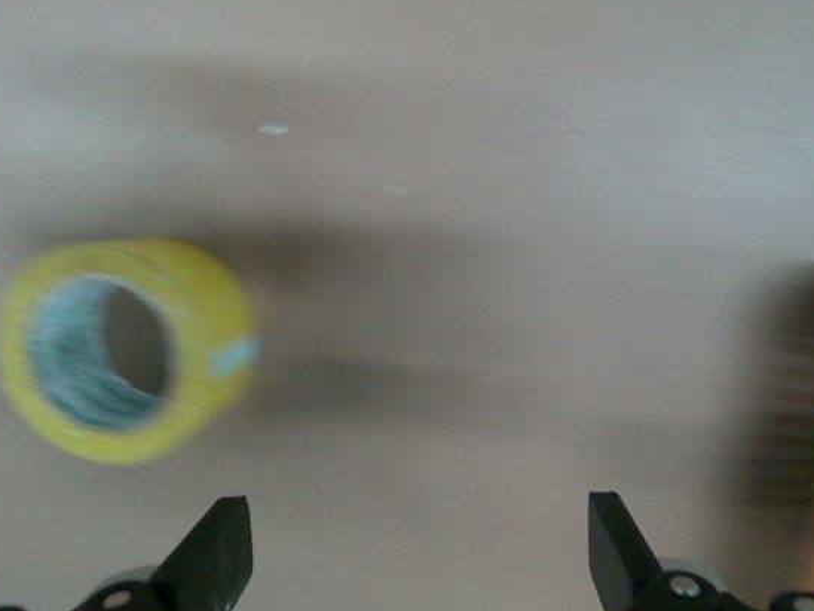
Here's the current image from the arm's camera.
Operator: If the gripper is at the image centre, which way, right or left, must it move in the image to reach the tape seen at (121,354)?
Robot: left
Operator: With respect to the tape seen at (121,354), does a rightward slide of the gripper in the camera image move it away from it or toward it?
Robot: away from it
